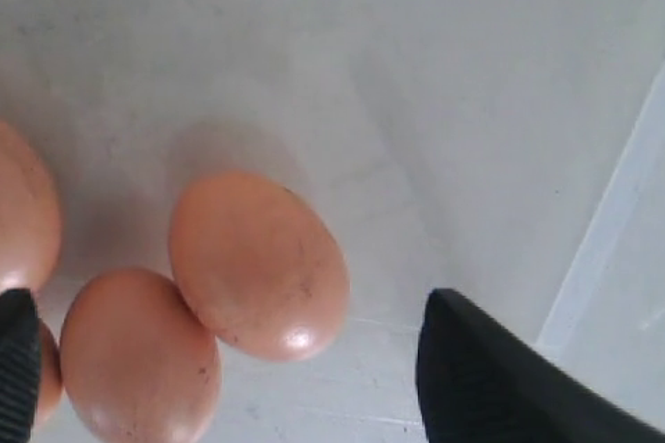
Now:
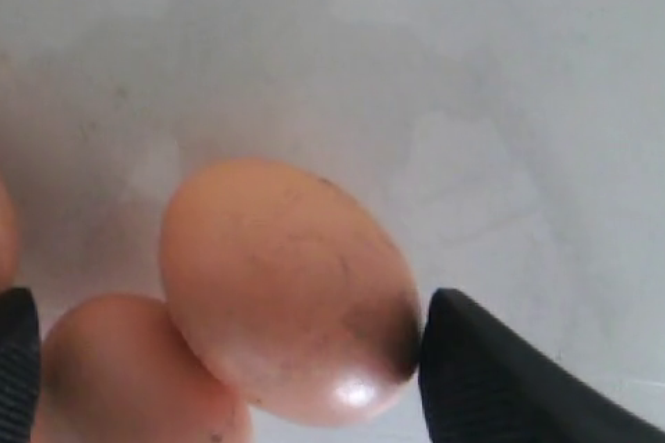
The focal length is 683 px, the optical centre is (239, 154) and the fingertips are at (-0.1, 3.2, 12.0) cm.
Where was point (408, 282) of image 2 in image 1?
[342, 261]
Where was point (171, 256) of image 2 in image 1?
[177, 240]
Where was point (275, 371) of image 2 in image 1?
[249, 321]
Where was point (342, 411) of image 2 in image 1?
[291, 349]
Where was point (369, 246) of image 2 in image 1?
[318, 236]
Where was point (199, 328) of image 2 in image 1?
[196, 291]
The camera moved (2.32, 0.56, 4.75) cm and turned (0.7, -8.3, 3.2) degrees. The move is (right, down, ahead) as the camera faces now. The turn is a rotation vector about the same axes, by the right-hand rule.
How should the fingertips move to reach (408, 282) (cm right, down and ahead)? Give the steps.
Same point in image 1: (342, 261)
Lens distortion: small
Without the rotation = (342, 261) rotated by (-0.7, 8.3, -3.2) degrees = (453, 264)
Shift in x = 453 - 408 = 45 px
Pixels from centre = 453 - 239 = 214 px
Depth = (focal length * move right - pixels from centre * move ahead) / shift = (683 * 2.32 - 214 * 4.75) / 45 = (1584.56 - 1016.5) / 45 = 568.06 / 45 = 12.6 cm
Right of the camera = (x - centre x) * depth / focal length = (408 - 239) * 12.6 / 683 = 3.1 cm
Down from the camera = (y - centre y) * depth / focal length = (282 - 154) * 12.6 / 683 = 2.4 cm
From the fingertips = (right, down, depth) - fingertips = (3.1, 2.4, 12.6) - (-0.1, 3.2, 12.0) = (3.2, -0.8, 0.6) cm
Between the fingers? maybe
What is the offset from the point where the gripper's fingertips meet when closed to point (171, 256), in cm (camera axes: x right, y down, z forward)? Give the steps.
Same point in image 1: (177, 240)
Lens distortion: small
Without the rotation = (177, 240) rotated by (-0.7, 8.3, -3.2) degrees = (281, 249)
Shift in x = 281 - 171 = 110 px
Pixels from centre = 281 - 239 = 42 px
Depth = (focal length * move right - pixels from centre * move ahead) / shift = (683 * 2.32 - 42 * 4.75) / 110 = (1584.56 - 199.5) / 110 = 1385.06 / 110 = 12.6 cm
Right of the camera = (x - centre x) * depth / focal length = (171 - 239) * 12.6 / 683 = -1.3 cm
Down from the camera = (y - centre y) * depth / focal length = (256 - 154) * 12.6 / 683 = 1.9 cm
From the fingertips = (right, down, depth) - fingertips = (-1.3, 1.9, 12.6) - (-0.1, 3.2, 12.0) = (-1.2, -1.3, 0.6) cm
Between the fingers? maybe
